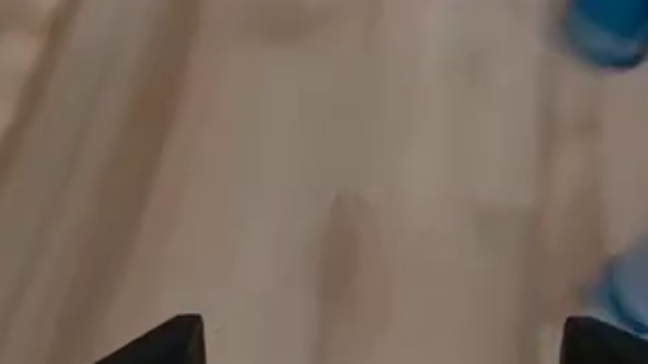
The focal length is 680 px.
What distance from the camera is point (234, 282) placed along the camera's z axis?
0.40m

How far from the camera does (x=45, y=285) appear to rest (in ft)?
1.23

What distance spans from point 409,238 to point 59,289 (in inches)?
8.23

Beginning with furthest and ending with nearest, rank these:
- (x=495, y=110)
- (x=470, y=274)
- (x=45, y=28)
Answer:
(x=495, y=110)
(x=470, y=274)
(x=45, y=28)

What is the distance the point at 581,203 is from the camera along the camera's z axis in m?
0.47

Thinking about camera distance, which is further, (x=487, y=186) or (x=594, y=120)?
(x=594, y=120)

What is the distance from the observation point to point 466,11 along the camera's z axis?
537mm

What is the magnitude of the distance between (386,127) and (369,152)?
25 mm

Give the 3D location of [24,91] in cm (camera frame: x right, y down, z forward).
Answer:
(-10.4, -3.1, 23.9)

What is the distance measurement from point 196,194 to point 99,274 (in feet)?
0.24

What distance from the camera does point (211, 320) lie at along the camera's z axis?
382mm

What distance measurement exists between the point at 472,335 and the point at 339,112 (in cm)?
17.2

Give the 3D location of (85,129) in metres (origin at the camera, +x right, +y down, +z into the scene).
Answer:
(-0.148, -0.032, 0.427)

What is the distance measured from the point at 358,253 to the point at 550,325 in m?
0.13

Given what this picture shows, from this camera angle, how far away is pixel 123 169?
1.374ft

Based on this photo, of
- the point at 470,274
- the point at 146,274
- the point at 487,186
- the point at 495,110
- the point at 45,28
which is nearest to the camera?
the point at 45,28

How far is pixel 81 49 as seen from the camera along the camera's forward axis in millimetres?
456

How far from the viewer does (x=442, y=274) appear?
0.42m

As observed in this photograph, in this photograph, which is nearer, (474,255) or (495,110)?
(474,255)

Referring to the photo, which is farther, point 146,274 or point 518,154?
point 518,154

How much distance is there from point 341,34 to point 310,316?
0.22 metres

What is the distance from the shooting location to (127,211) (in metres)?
0.41

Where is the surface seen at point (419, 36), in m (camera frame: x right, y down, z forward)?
(0.071, -0.107, 0.516)
